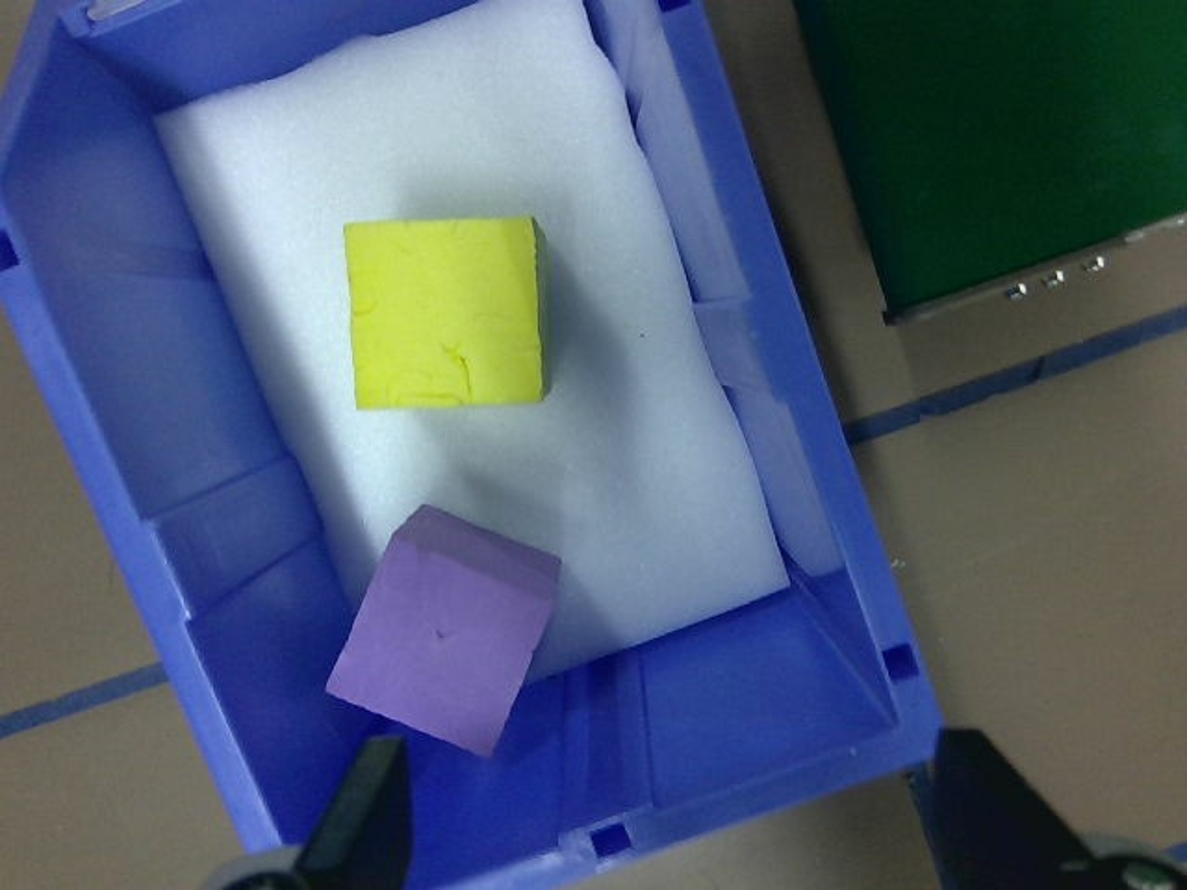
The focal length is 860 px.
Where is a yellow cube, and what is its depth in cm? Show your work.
Pixel: (447, 312)
Opposite edges: (350, 318), (543, 307)
Size in the image = √((543 - 350)² + (318 - 307)²) = 193 px
True size ≈ 6.2 cm
Distance from the camera = focal length · true size / size in the image = 860 · 6.2 / 193 = 27.6 cm
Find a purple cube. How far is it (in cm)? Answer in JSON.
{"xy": [447, 629], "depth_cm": 28.5}
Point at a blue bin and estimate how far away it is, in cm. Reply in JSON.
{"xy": [779, 614], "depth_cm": 33.7}
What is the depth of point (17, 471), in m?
0.375
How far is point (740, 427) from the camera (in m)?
0.339
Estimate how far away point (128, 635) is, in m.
0.384
